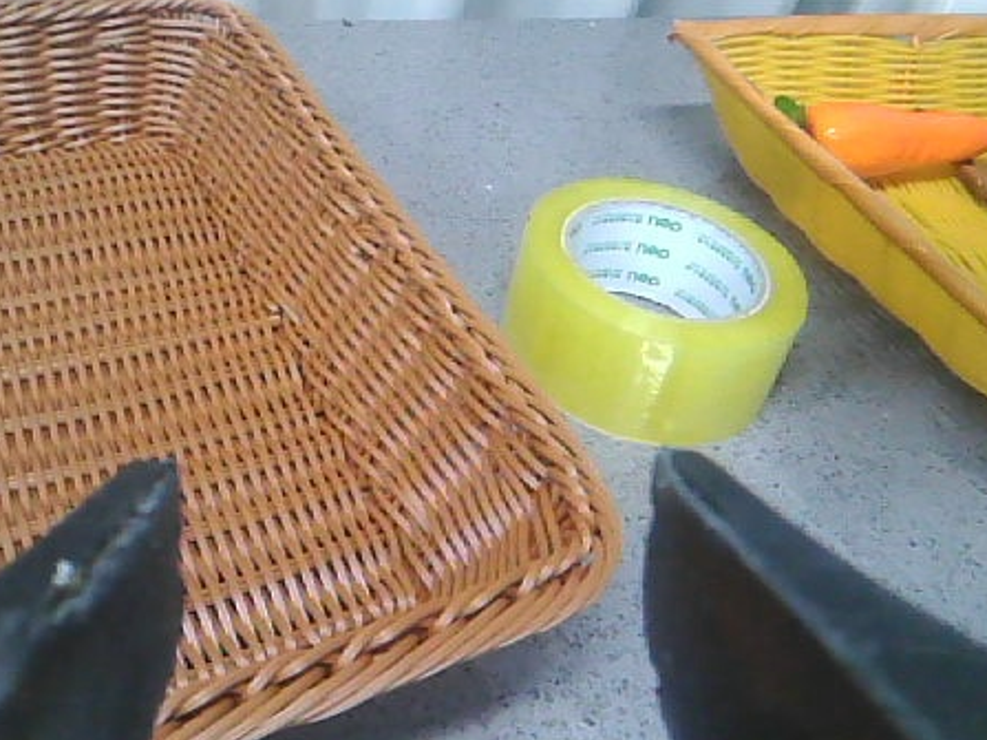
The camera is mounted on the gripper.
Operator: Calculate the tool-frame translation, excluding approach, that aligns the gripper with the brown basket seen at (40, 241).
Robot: left by 13.5 centimetres, down by 6.1 centimetres
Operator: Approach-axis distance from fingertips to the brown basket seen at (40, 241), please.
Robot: 29.4 centimetres
